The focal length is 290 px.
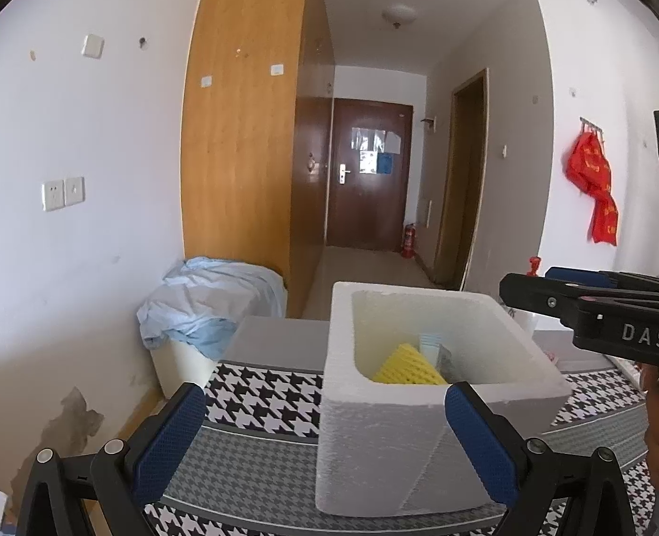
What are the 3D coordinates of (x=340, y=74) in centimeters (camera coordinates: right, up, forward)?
(15.9, 258.3, 325.0)

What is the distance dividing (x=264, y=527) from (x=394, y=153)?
153.65 inches

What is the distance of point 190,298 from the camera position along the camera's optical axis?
111.4 centimetres

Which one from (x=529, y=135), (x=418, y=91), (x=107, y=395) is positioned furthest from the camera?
(x=418, y=91)

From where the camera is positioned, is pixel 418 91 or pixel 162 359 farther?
pixel 418 91

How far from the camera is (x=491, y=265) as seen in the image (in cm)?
172.4

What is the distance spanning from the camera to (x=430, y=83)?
305.5 cm

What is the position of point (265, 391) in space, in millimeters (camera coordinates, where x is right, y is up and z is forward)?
(-85, -162, 355)

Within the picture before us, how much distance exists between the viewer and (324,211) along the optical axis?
3.532 meters

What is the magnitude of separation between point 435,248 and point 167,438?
10.116 ft

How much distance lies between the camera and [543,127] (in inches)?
43.17

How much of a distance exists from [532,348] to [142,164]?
4.385ft

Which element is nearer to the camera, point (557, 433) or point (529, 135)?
point (557, 433)

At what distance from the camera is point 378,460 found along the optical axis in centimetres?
15.2

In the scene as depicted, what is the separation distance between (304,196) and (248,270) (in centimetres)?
62.5

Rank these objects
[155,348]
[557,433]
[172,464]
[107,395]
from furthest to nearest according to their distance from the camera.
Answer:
[155,348] > [107,395] > [557,433] > [172,464]

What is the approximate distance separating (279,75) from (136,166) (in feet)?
2.474

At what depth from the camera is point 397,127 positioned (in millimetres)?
3434

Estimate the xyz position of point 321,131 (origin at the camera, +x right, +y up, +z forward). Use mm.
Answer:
(-71, 1234, 2429)

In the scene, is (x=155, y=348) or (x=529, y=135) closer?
(x=155, y=348)

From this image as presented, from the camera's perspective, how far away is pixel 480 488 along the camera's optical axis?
0.557 ft

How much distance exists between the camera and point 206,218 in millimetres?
1381

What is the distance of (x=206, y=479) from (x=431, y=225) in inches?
125.74
